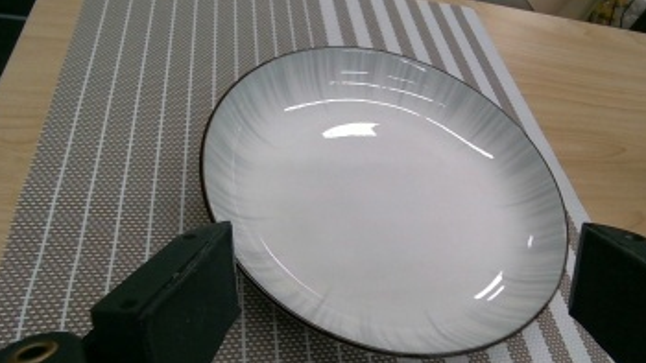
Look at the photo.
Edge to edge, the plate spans 170 mm.
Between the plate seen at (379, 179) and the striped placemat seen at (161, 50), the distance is 149 mm.
